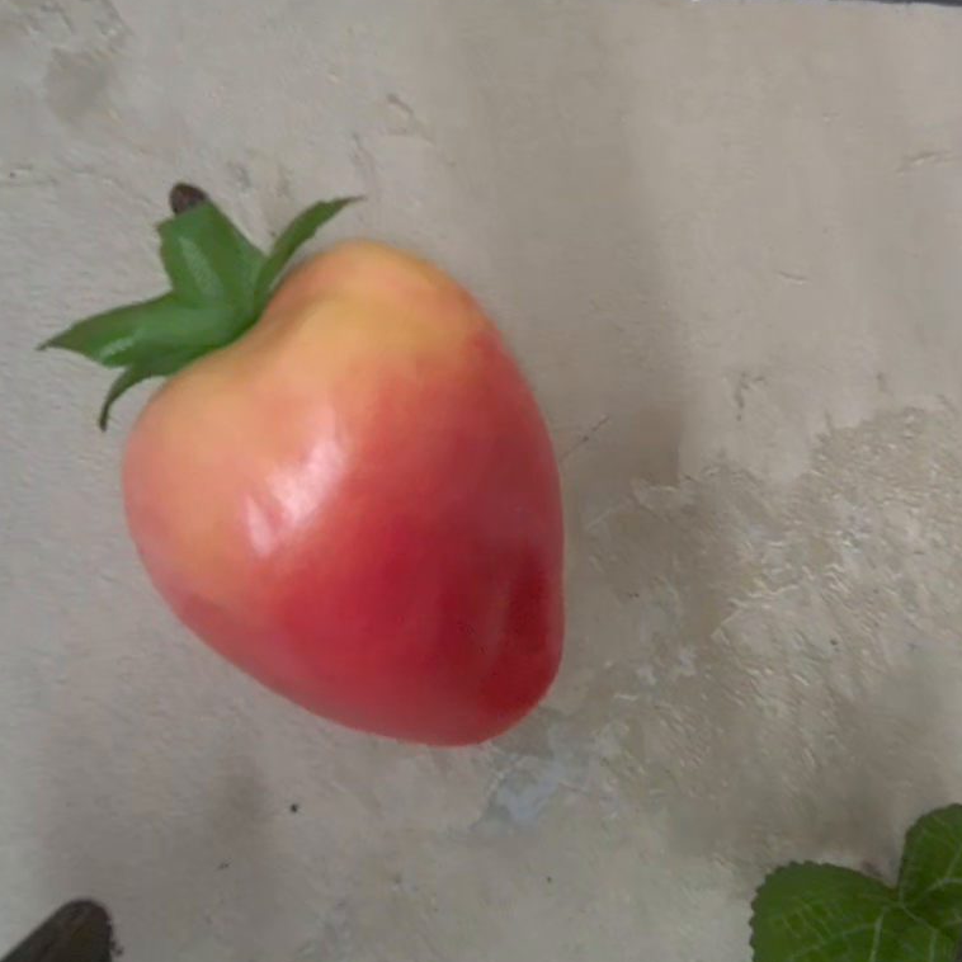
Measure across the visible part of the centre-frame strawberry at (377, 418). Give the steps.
True size ≈ 5.6 cm
Opposite edges: (199, 635), (475, 301)
Size in the image = √((475 - 199)² + (635 - 301)²) = 433 px
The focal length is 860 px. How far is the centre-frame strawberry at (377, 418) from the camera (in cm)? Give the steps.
Distance from the camera = focal length · true size / size in the image = 860 · 5.6 / 433 = 11.1 cm
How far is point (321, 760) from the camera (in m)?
0.14
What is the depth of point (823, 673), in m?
0.19
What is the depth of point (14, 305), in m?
0.14
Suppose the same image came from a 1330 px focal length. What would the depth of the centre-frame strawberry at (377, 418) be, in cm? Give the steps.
Distance from the camera = focal length · true size / size in the image = 1330 · 5.6 / 433 = 17.2 cm
